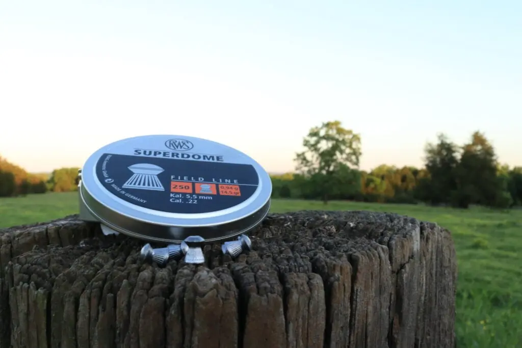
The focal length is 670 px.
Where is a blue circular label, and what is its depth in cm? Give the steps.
Pixel: (176, 182)
Edges: (96, 174), (256, 188)
Span in pixels = sqrt((256 - 96)^2 + (188 - 174)^2) = 161 px
Physical span: about 5.2 cm
Depth = focal length * physical span / span in pixels = 670 * 5.2 / 161 = 21.6 cm
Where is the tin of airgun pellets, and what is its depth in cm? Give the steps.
Pixel: (174, 188)
Edges: (78, 185), (270, 193)
Span in pixels = sqrt((270 - 78)^2 + (193 - 185)^2) = 192 px
Physical span: about 6.2 cm
Depth = focal length * physical span / span in pixels = 670 * 6.2 / 192 = 21.6 cm
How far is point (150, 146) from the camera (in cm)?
23.5
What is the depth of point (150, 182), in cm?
21.4
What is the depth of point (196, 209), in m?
0.206
